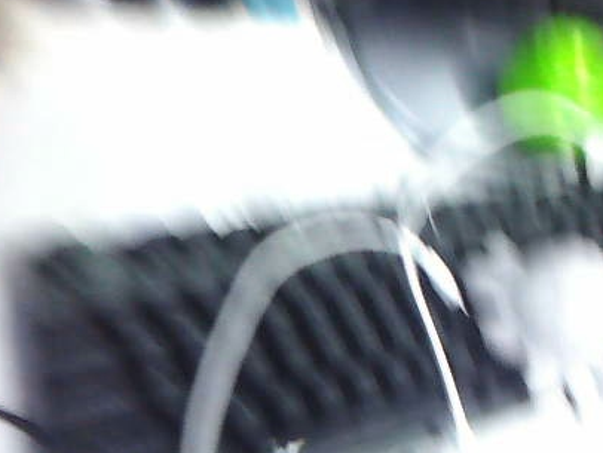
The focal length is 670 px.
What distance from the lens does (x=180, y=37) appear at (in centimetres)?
37.7

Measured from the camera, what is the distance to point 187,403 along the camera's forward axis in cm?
27.8

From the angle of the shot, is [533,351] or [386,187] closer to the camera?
[533,351]

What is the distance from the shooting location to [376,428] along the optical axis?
30.5 centimetres

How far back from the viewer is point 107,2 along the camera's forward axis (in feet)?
1.186

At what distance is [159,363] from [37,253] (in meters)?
0.068

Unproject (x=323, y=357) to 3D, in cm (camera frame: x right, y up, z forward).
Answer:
(1.0, -5.9, 30.9)

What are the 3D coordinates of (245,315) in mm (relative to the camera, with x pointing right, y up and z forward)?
(-24, -39, 303)

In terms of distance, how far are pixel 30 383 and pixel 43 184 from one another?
0.096 meters

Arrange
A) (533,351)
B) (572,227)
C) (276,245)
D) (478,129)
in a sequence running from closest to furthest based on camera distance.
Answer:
(276,245) → (533,351) → (572,227) → (478,129)

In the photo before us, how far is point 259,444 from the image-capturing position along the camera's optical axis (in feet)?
0.924

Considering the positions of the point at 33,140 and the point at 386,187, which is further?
the point at 386,187

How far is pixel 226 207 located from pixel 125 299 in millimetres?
97

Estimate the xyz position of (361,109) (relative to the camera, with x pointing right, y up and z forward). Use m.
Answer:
(0.040, 0.078, 0.442)

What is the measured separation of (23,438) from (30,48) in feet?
0.634

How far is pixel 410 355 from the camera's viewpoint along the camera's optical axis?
1.071 feet

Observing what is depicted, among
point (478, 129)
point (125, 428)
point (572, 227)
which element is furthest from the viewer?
point (478, 129)

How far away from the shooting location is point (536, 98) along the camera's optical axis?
0.429 m

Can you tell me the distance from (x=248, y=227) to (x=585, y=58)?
0.849ft

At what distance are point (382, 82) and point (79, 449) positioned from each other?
0.954 ft

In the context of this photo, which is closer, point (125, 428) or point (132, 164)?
point (125, 428)

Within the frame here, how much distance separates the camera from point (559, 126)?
0.432 metres

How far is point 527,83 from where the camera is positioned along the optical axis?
0.430 m
